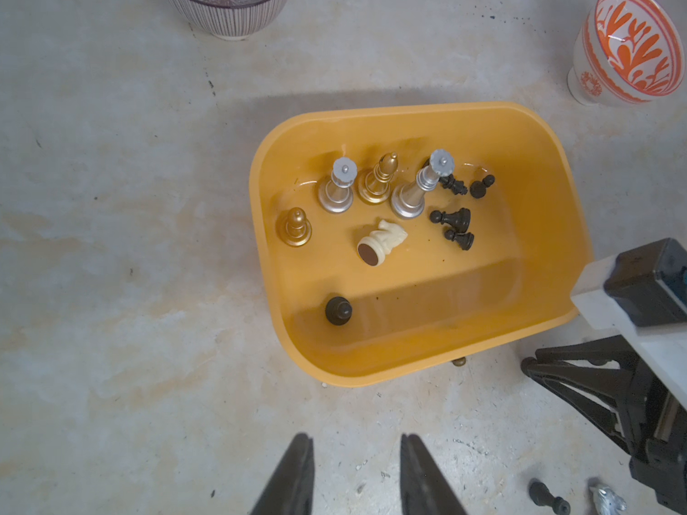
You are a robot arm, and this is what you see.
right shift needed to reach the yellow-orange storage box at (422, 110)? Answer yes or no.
Yes
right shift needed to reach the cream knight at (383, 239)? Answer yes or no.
Yes
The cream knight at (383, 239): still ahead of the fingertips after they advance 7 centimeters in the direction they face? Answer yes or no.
Yes
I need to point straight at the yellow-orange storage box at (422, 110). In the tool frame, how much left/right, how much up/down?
Move 5.4 centimeters right and 8.3 centimeters up.
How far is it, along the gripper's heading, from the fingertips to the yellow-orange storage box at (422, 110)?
Close to 17.9 centimeters.
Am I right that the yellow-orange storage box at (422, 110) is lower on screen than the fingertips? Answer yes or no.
No.
